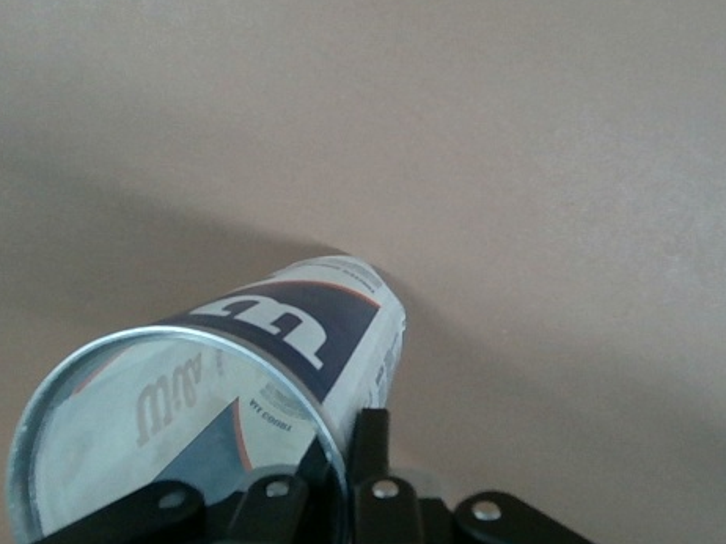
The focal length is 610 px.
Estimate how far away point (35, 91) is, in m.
0.32
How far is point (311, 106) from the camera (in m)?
0.32
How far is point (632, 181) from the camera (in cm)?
32.8
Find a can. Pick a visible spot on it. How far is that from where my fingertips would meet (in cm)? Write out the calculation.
Where the fingertips would meet: pixel (353, 468), depth ≈ 16.4 cm
Can: pixel (209, 396), depth ≈ 20.9 cm
Ahead = object depth - fingertip depth = 20.9 - 16.4 = 4.5 cm
Right of the fingertips ≈ -5.2 cm
Down from the fingertips ≈ -0.8 cm
Total distance = √(ahead² + right² + down²) = √(4.5² + (-5.2)² + (-0.8)²) = 6.9 cm
